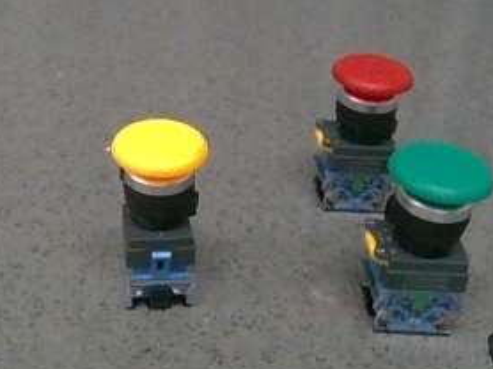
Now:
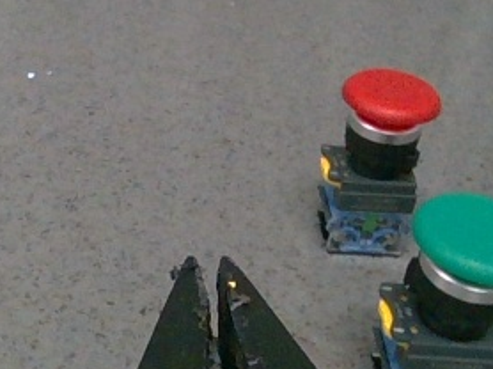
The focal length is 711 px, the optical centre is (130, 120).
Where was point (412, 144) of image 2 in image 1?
[391, 113]
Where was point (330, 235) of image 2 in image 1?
[325, 195]
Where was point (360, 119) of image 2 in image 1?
[347, 93]
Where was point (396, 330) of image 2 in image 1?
[378, 251]
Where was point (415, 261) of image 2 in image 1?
[392, 197]
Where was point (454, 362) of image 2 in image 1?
[425, 275]
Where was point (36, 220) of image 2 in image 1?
[75, 189]
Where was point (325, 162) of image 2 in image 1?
[319, 133]
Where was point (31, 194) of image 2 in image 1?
[69, 169]
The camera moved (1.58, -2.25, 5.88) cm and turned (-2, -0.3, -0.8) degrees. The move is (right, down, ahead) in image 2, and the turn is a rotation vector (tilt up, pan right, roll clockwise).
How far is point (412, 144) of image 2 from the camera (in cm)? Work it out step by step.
In image 1: (391, 113)
Lens distortion: small
Corrected for the turn = (391, 113) rotated by (2, 0.3, 0.8) degrees = (396, 92)
Shift in y = 92 - 144 = -52 px
Pixels from centre = 92 - 120 = -28 px
Depth = (focal length × move down - pixels from centre × move ahead) / shift = (711 × (-2.25) - (-28) × 5.88) / (-52) = (-1599.75 - (-164.64)) / (-52) = -1435.11 / (-52) = 27.6 cm
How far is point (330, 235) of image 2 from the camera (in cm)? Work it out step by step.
In image 1: (325, 195)
Lens distortion: small
Corrected for the turn = (325, 195) rotated by (2, 0.3, 0.8) degrees = (327, 173)
Shift in y = 173 - 235 = -62 px
Pixels from centre = 173 - 120 = 53 px
Depth = (focal length × move down - pixels from centre × move ahead) / shift = (711 × (-2.25) - 53 × 5.88) / (-62) = (-1599.75 - 311.64) / (-62) = -1911.39 / (-62) = 30.8 cm
